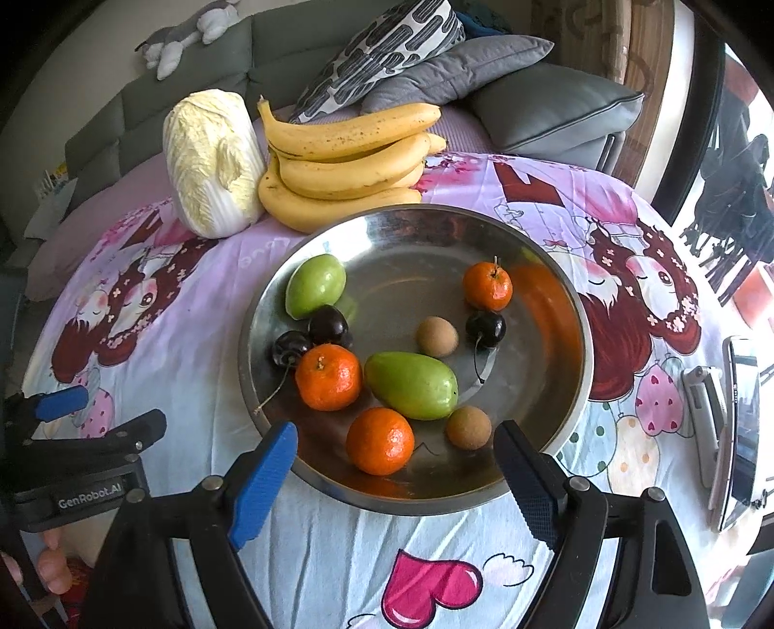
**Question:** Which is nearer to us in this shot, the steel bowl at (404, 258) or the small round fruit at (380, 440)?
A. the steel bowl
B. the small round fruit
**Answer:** B

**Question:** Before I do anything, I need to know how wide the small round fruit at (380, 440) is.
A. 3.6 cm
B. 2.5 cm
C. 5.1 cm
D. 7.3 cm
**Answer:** A

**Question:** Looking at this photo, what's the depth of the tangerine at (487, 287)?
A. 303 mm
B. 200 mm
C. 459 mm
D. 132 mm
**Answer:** B

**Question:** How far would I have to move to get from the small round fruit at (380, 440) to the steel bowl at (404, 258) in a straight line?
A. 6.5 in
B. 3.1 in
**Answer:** A

